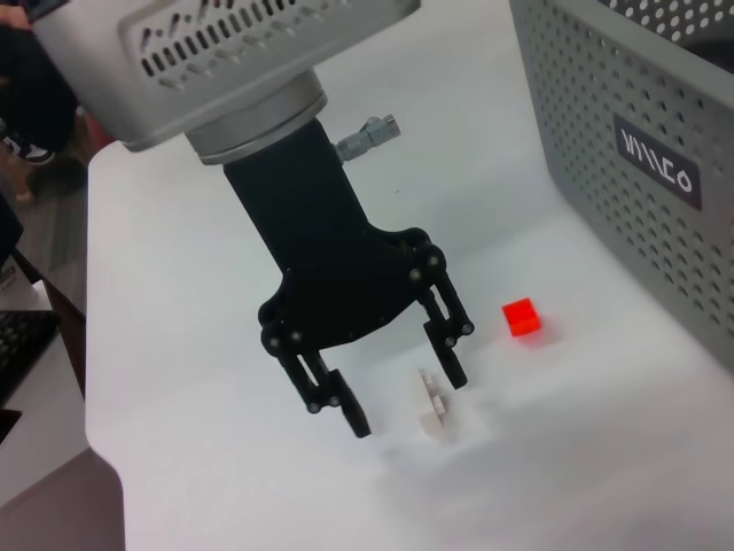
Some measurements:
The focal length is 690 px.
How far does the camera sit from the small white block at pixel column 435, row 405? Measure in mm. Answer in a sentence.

The distance between the lens and the small white block at pixel column 435, row 405 is 353 millimeters.

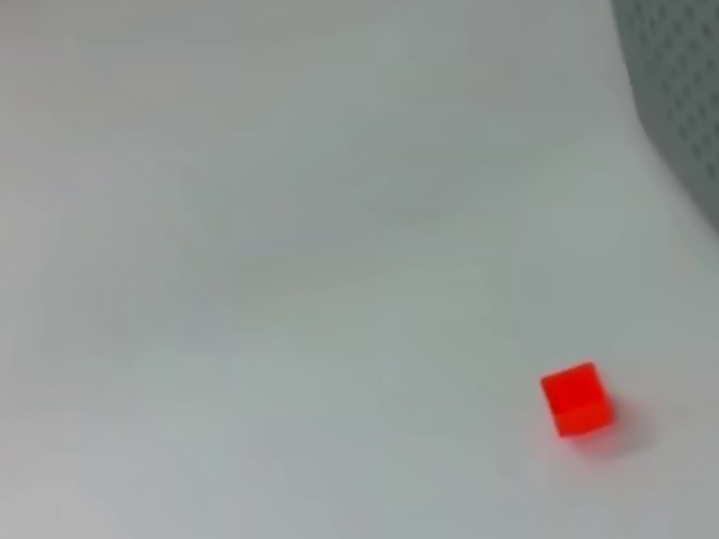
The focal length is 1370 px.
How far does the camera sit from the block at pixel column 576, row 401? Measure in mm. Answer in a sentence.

The distance between the lens and the block at pixel column 576, row 401 is 373 millimeters.

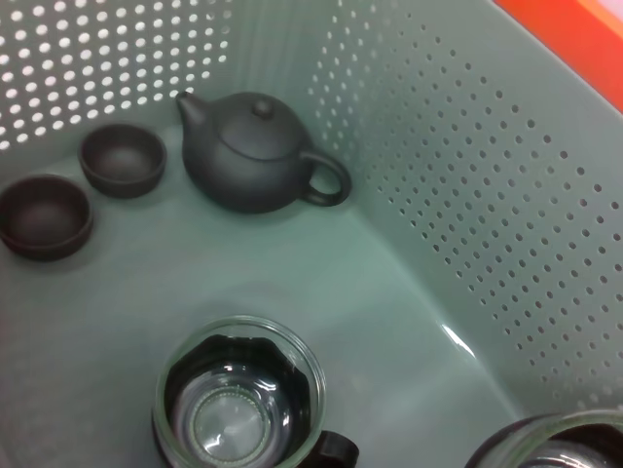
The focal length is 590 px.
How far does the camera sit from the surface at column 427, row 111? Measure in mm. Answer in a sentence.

The distance between the lens and the surface at column 427, row 111 is 311 millimeters.

